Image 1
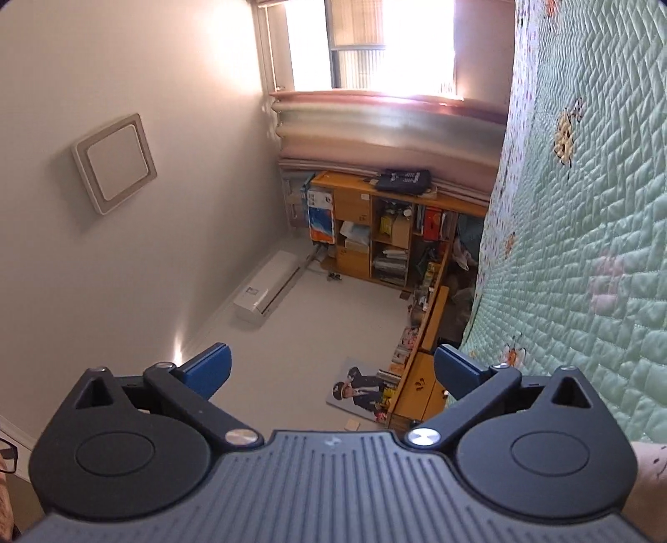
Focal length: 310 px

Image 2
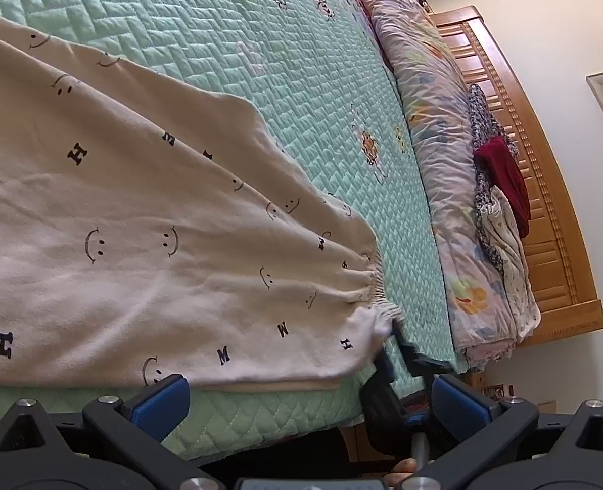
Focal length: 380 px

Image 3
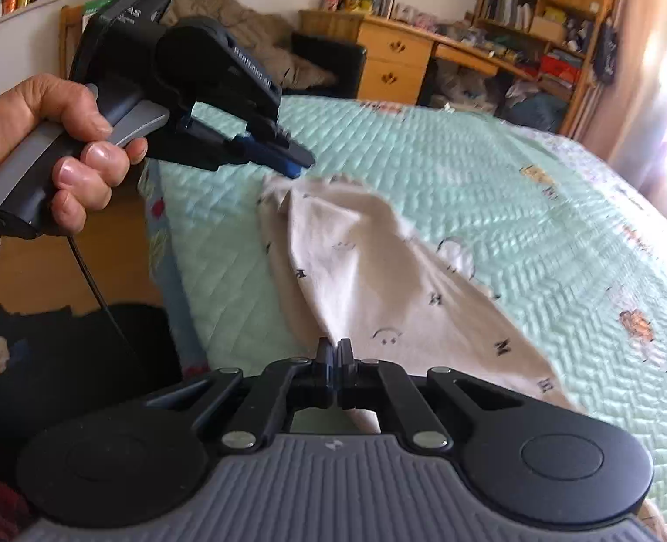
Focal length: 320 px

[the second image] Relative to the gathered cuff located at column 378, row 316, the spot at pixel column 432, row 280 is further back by 0.38 m.
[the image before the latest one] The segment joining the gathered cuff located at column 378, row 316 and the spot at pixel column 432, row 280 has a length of 0.43 m.
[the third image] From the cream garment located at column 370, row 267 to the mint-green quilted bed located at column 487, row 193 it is 0.30 m.
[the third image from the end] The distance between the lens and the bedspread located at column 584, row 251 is 0.22 m.
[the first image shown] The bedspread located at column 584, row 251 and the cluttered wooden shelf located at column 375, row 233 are 2.60 m apart.
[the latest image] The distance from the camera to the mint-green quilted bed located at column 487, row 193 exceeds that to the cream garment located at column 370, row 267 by 0.20 m.
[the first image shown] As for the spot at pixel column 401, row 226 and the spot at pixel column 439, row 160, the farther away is the spot at pixel column 401, row 226.
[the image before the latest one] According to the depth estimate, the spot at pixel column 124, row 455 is 0.07 m from the camera.
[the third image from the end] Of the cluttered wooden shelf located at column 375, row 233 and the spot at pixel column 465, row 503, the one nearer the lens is the spot at pixel column 465, row 503.
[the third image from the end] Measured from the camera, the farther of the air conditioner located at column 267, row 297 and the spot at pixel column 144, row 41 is the air conditioner located at column 267, row 297.
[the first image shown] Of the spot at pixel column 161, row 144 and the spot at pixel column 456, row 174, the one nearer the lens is the spot at pixel column 161, row 144.
